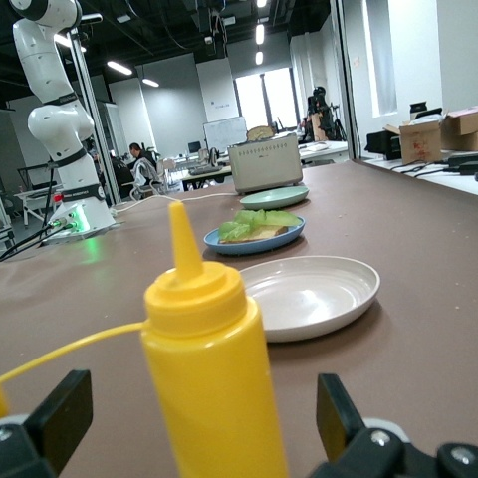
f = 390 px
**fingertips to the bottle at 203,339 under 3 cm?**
No

